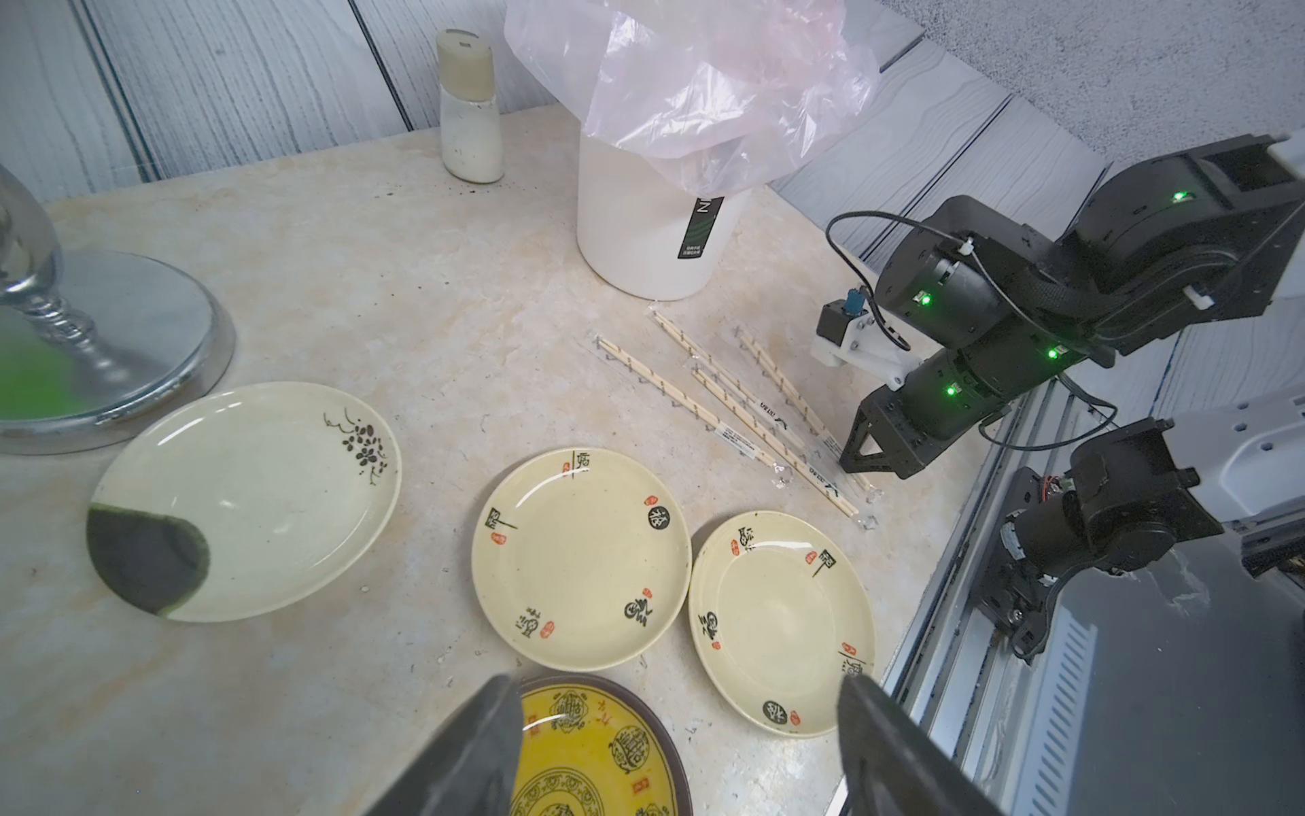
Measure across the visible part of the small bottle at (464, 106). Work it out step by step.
Physical size ≈ 5.4 cm
Endpoints: (440, 107), (497, 105)
Size in the image = √((497 - 440)² + (107 - 105)²) = 57 px
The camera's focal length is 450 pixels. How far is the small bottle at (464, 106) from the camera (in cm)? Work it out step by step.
Distance from the camera = focal length × physical size / size in the image = 450 × 5.4 / 57 = 42.6 cm
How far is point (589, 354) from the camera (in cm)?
42.2
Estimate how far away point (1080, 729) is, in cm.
37.4
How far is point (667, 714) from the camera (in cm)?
29.4
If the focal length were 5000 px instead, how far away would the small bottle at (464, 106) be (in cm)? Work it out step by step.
Distance from the camera = focal length × physical size / size in the image = 5000 × 5.4 / 57 = 473.7 cm
